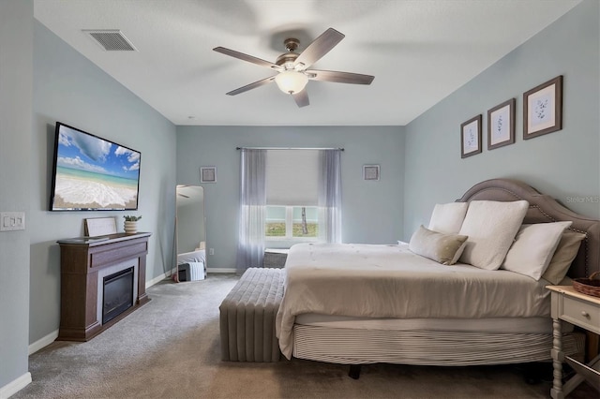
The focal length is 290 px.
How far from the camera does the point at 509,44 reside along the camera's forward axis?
2.53m

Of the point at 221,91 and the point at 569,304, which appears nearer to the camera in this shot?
the point at 569,304

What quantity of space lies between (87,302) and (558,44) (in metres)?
4.37

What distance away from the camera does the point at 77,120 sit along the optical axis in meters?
2.76

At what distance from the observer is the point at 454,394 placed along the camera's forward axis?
1859mm

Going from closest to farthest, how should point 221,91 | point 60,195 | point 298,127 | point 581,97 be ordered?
point 581,97 → point 60,195 → point 221,91 → point 298,127

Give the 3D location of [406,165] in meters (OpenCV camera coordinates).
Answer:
(1.87, -0.60, 5.09)

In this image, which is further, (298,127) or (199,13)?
(298,127)

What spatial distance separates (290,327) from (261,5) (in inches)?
89.5

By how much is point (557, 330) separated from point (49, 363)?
3.50m

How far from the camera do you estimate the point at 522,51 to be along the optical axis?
2514 millimetres

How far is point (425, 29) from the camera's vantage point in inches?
91.7

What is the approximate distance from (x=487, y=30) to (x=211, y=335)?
3506 mm

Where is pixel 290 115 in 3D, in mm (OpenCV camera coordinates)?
(-156, -1334, 4598)

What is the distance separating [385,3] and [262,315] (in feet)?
7.98

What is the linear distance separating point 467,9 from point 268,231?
4125mm

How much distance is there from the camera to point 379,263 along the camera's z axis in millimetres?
2393

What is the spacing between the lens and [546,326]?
6.38 ft

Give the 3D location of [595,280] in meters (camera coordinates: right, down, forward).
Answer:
(1.79, 0.49, 1.75)

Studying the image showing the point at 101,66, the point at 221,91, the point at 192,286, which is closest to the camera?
the point at 101,66

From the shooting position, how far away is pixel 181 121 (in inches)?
195

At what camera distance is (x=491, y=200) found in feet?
9.02

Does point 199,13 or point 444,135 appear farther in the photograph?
point 444,135
